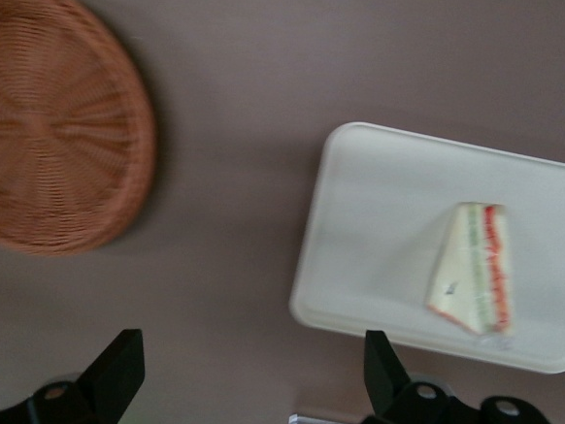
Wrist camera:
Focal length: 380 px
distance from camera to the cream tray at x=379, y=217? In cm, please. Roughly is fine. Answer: 44 centimeters
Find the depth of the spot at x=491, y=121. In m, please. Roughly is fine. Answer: 0.40 meters
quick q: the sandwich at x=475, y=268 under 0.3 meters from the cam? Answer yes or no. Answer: no
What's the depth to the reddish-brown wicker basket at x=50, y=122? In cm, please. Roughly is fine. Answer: 43 centimeters
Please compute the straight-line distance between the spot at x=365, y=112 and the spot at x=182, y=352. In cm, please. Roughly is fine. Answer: 41 centimeters
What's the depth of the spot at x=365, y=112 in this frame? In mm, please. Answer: 405 millimeters
